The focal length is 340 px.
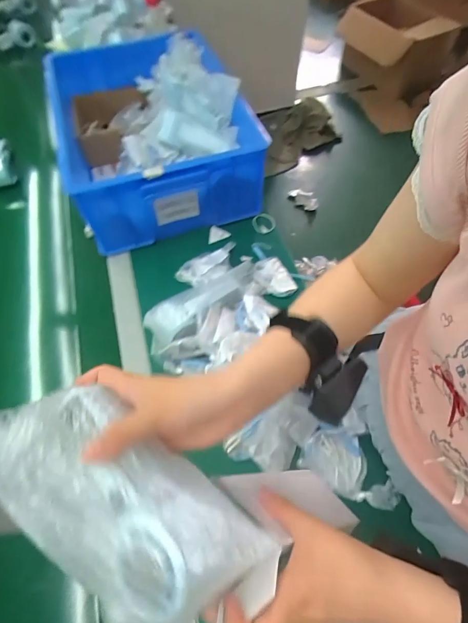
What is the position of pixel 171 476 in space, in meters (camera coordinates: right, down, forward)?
(-0.042, 0.110, 0.230)

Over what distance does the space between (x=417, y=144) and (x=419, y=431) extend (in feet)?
0.78

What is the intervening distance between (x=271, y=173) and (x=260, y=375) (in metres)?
1.91

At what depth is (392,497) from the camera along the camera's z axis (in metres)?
0.44

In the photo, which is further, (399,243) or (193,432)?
(399,243)

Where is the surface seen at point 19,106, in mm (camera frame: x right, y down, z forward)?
(-711, -682, 1141)

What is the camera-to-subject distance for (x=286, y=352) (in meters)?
0.28

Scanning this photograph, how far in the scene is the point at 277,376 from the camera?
27.3cm

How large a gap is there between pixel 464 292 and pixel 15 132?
138.4 cm

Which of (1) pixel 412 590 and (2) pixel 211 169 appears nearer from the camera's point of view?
(1) pixel 412 590

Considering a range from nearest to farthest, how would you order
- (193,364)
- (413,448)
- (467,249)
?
1. (467,249)
2. (413,448)
3. (193,364)

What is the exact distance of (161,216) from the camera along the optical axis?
2.095 feet

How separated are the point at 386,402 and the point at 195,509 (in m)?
0.25

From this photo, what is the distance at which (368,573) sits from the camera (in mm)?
238

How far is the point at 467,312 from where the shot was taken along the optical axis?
0.670ft

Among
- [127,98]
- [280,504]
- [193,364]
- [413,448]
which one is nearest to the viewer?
[280,504]

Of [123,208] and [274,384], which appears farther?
[123,208]

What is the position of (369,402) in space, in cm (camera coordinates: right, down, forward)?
(17.1, 11.5, 43.3)

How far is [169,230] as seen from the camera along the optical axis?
2.231 ft

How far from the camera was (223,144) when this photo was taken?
0.70 metres

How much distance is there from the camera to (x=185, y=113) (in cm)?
68.2

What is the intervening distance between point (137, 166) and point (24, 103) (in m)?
0.77

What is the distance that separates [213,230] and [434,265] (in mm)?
473
